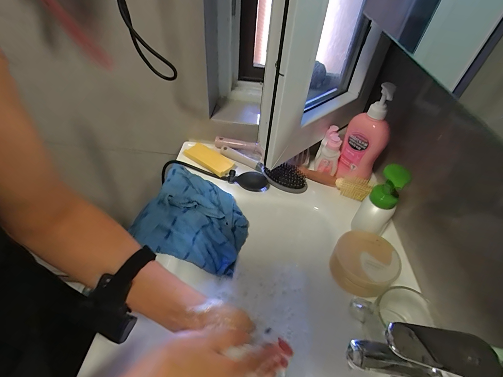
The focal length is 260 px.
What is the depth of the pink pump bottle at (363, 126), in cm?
56.0
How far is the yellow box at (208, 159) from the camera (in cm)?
64.2
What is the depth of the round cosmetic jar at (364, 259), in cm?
45.0
